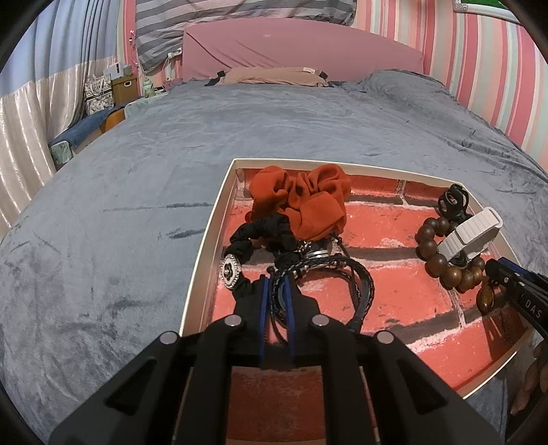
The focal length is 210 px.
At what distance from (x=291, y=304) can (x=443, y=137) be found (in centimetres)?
78.5

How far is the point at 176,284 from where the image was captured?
14.2 centimetres

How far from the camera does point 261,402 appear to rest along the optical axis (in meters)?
0.087

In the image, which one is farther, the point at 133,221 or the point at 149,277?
the point at 133,221

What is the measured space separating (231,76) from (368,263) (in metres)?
1.411

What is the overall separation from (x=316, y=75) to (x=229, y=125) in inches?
47.22

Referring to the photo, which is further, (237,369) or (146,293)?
(146,293)

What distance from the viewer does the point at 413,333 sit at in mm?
113

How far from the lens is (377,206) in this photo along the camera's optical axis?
219mm

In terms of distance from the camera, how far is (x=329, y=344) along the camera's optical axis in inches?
2.39

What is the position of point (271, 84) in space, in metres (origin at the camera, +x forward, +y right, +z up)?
(1.010, -0.015, 0.796)

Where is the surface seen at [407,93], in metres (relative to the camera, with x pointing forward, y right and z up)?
(0.809, 0.720, 0.707)

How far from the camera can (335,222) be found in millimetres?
157

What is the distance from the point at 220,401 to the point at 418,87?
1601mm

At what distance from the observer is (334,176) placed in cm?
17.9

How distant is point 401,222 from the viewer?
20.0cm

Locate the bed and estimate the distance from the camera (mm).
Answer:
(137, 154), 316 mm

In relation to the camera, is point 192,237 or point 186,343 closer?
point 186,343

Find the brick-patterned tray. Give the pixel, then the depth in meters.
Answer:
(206, 240), 0.133 meters

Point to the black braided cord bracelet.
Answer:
[329, 281]
